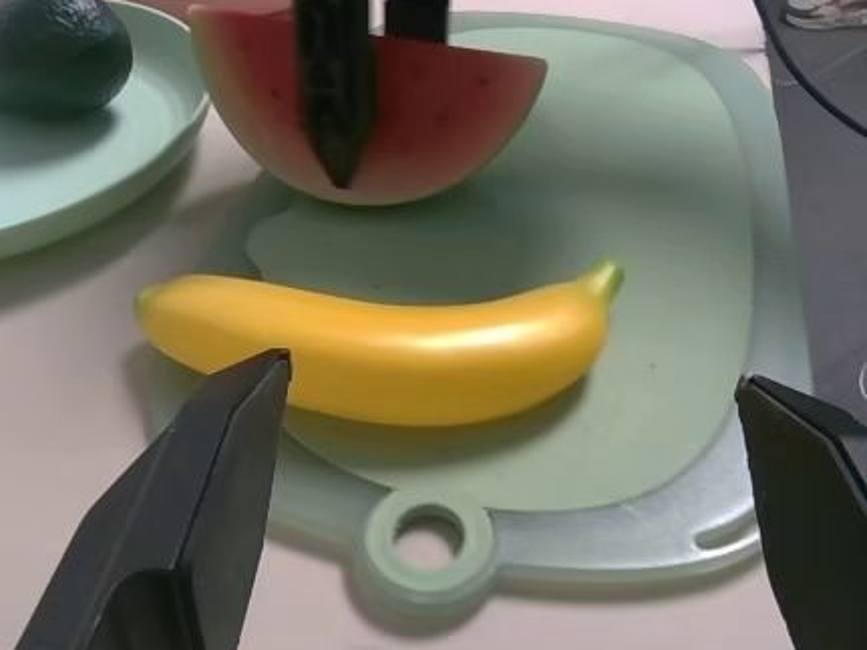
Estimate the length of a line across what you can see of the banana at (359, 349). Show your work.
Real span ≈ 12.8 cm
Opposite edges: (167, 356), (601, 341)
Span in pixels = √((601 - 167)² + (356 - 341)²) = 434 px
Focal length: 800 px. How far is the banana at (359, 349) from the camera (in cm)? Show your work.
Distance from the camera = focal length × real span / span in pixels = 800 × 12.8 / 434 = 23.6 cm
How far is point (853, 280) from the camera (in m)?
1.385
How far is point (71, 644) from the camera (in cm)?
7.0
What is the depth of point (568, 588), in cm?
20.5
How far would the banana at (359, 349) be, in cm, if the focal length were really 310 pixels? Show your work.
Distance from the camera = focal length × real span / span in pixels = 310 × 12.8 / 434 = 9.1 cm
